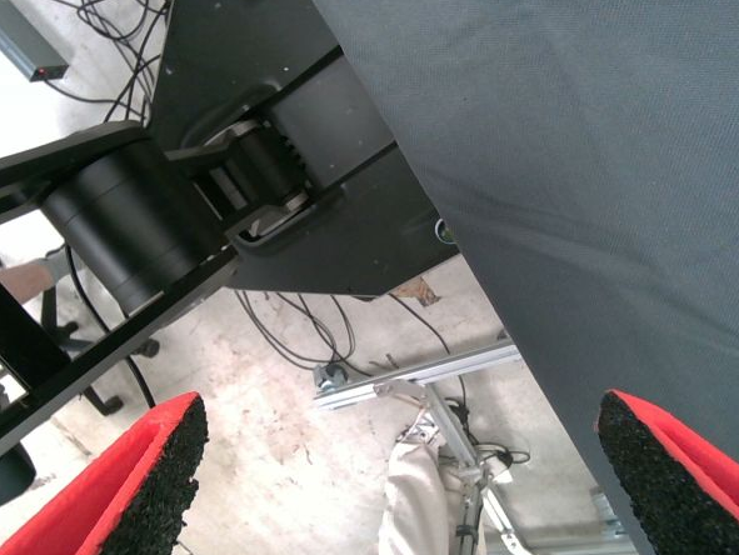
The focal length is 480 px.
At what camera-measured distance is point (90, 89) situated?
4.157 ft

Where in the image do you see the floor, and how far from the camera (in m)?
[295, 486], 1.841 m

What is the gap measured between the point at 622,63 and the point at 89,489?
196 millimetres

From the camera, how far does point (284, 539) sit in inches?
79.84

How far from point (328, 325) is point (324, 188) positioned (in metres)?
0.612

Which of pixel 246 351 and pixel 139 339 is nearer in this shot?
pixel 139 339

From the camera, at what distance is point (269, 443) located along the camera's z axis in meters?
1.759

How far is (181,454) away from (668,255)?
19.4 centimetres

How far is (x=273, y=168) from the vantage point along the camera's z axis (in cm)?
82.2

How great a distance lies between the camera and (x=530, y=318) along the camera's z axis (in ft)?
0.735

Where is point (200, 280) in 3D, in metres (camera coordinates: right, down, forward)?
(-0.154, 0.003, 0.438)

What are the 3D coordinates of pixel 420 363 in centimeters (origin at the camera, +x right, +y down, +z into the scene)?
(14.6, 24.6, 138.0)

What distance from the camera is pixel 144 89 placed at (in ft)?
3.930

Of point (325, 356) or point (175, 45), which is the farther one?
point (325, 356)

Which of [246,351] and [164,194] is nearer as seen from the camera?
[164,194]

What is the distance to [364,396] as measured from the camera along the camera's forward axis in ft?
4.488

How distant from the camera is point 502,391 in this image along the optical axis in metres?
1.351

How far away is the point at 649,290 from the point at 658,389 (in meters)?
0.051
